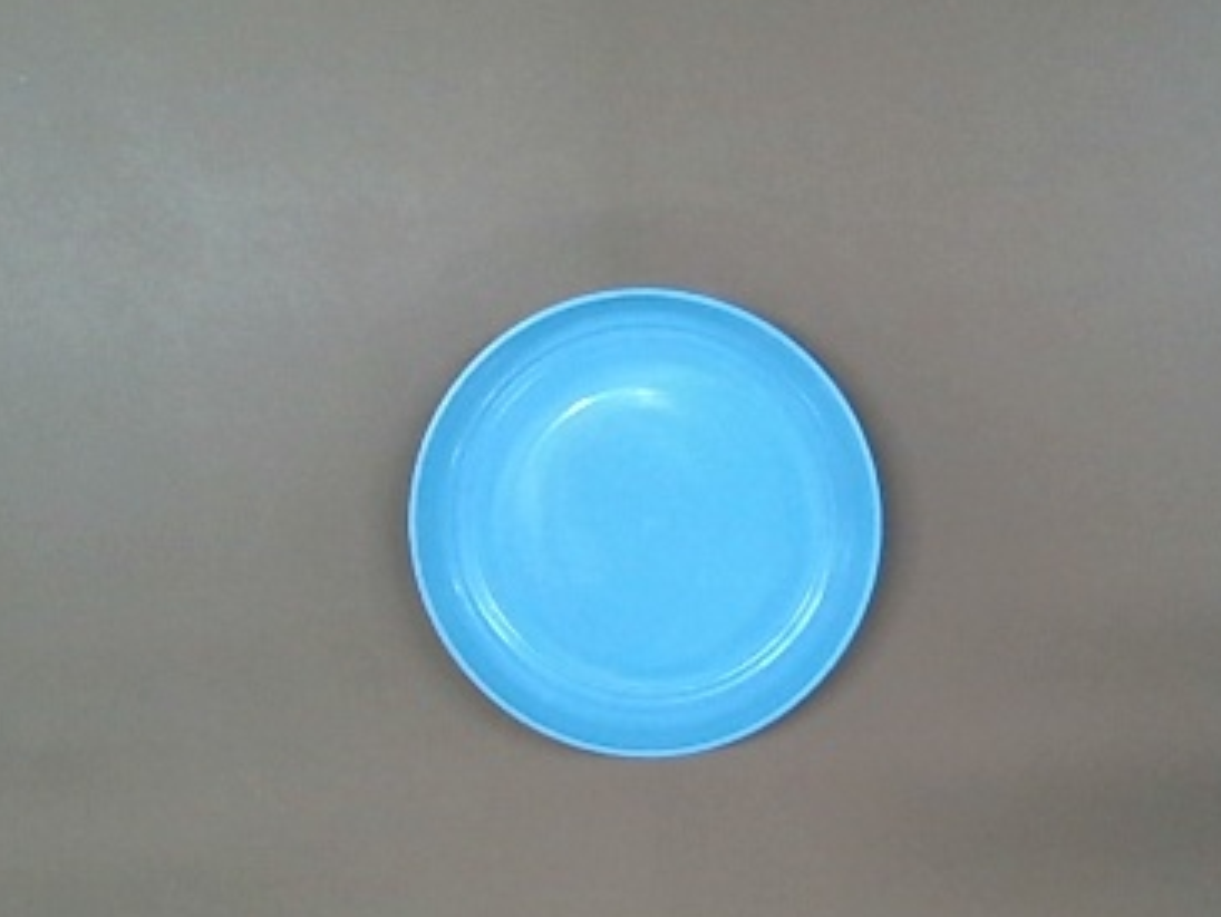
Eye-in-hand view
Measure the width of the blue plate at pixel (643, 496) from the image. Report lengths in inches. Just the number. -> 7.9
